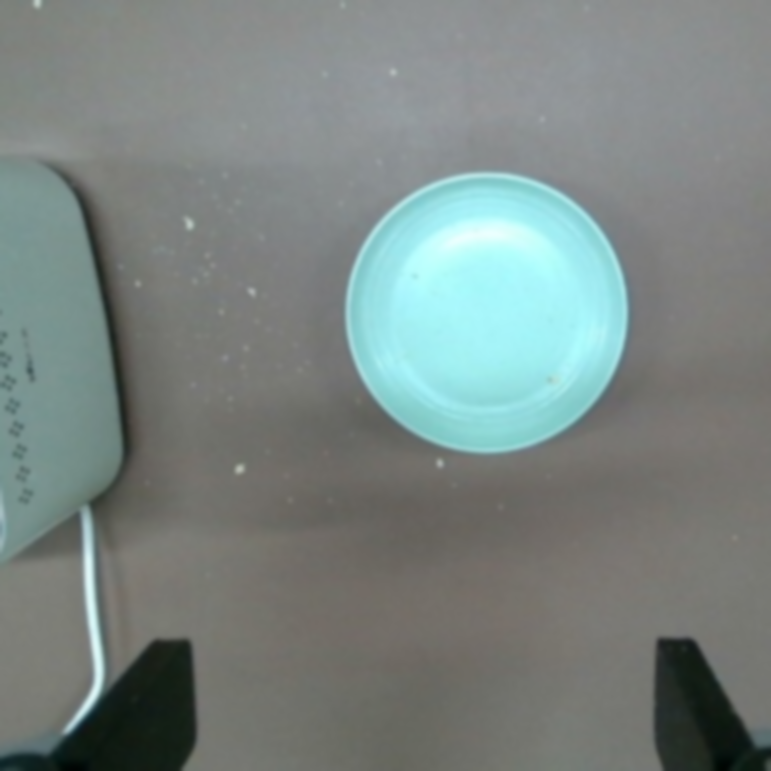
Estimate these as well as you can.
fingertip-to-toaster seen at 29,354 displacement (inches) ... 9.8 left, then 1.6 up, then 11.4 forward
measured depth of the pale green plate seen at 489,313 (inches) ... 22.4
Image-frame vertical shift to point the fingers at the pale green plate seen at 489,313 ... up
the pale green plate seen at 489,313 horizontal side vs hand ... right
